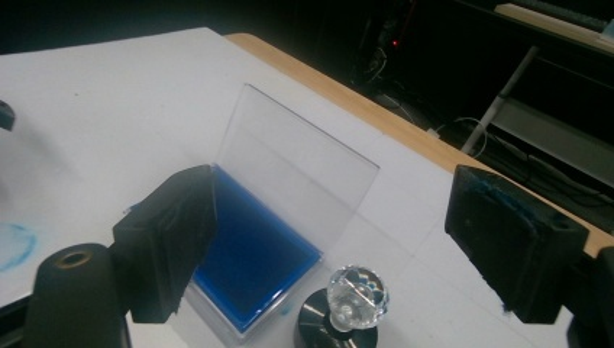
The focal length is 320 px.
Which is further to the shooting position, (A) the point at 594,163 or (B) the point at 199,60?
(A) the point at 594,163

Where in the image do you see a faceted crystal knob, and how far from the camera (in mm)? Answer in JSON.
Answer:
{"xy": [341, 311], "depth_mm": 167}

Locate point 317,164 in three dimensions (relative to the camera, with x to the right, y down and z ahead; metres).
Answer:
(0.009, -0.007, 0.247)

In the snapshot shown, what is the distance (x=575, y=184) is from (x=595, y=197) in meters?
0.099

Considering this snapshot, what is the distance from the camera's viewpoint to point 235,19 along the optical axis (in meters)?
1.358

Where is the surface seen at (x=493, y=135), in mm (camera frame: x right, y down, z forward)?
(1005, -205, 1684)

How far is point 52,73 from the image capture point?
385 millimetres

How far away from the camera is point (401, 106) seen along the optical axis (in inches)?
77.12

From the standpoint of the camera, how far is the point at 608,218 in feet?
4.996

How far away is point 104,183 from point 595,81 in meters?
1.653

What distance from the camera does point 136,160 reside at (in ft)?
1.003

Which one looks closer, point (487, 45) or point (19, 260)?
point (19, 260)

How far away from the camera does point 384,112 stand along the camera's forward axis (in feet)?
1.675

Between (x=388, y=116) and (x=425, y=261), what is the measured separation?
280mm

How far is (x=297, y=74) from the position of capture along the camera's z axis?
0.549 metres

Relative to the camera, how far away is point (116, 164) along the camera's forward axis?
29.7cm

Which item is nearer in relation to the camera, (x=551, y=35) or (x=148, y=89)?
(x=148, y=89)

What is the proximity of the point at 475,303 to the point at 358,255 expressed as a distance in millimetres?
103
